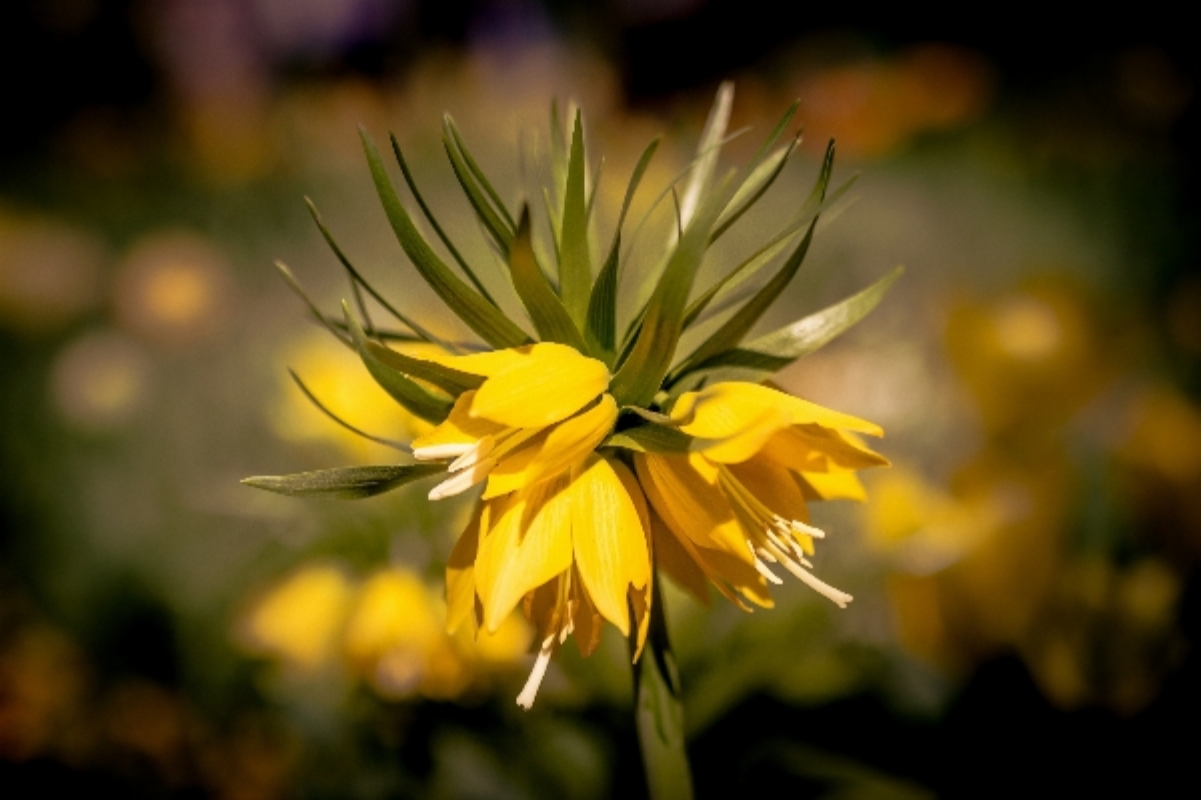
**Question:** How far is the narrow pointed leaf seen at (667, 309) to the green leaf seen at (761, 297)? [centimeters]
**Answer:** About 3.6 cm.

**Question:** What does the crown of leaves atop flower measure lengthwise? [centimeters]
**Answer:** I'd say 16.6 cm.

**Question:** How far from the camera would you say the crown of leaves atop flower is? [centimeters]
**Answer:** The depth is 30.2 cm.

